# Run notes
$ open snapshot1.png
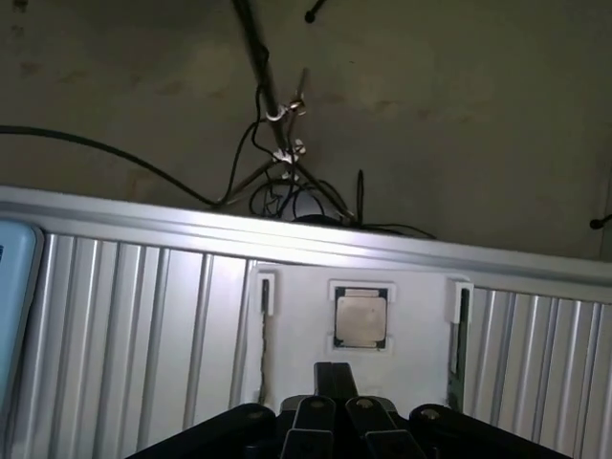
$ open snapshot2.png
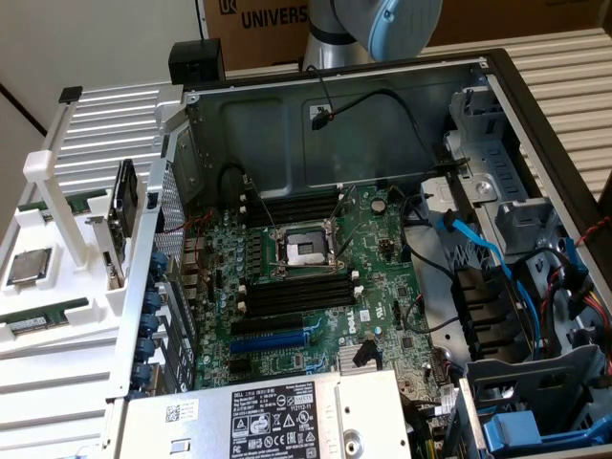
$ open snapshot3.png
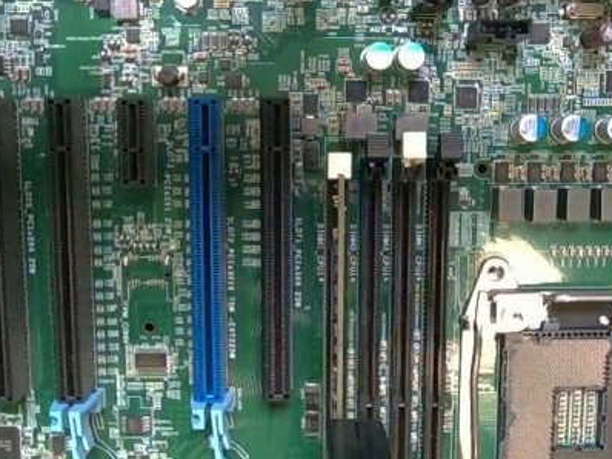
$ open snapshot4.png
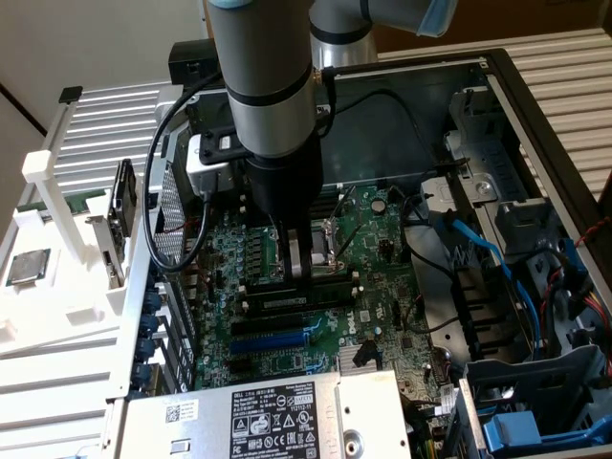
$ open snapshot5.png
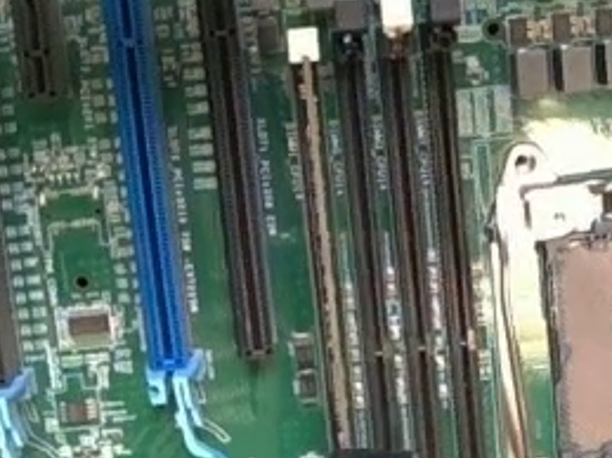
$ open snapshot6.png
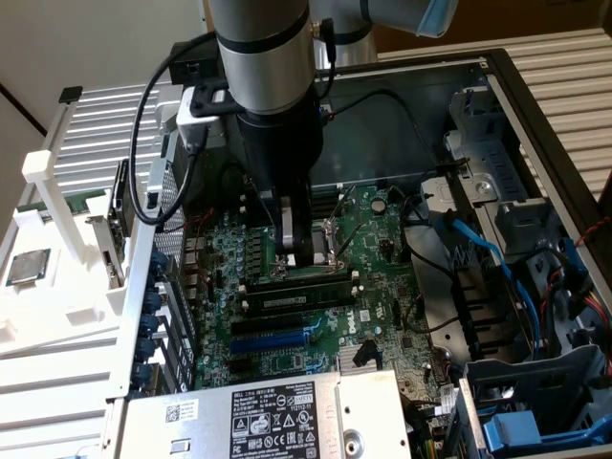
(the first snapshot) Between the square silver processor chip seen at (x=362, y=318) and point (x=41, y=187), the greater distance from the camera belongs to point (x=41, y=187).
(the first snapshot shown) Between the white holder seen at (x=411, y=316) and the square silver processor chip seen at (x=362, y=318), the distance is 4.7 centimetres.
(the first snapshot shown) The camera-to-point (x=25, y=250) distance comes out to 30.6 centimetres.
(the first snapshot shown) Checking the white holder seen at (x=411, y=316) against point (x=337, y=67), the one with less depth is the white holder seen at (x=411, y=316).
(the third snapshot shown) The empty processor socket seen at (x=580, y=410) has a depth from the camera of 19.6 centimetres.
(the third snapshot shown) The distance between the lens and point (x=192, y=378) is 19.1 centimetres.
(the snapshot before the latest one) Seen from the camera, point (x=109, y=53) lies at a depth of 20.6 centimetres.
